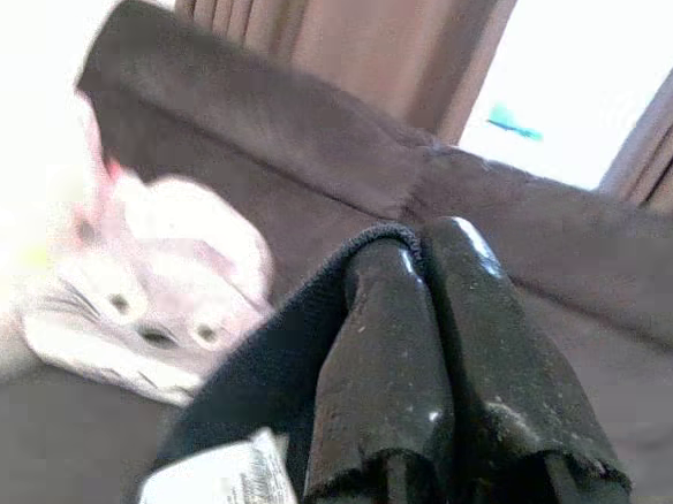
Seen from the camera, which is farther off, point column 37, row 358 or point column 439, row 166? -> Point column 439, row 166
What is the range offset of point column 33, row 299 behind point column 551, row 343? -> Approximately 22.9 inches
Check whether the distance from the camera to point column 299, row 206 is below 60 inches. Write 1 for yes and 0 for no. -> 1
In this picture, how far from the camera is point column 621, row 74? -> Approximately 40.9 inches
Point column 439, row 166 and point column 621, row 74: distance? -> Approximately 19.9 inches
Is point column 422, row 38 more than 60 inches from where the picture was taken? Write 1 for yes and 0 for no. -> 0
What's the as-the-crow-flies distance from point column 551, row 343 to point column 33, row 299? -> Approximately 29.0 inches
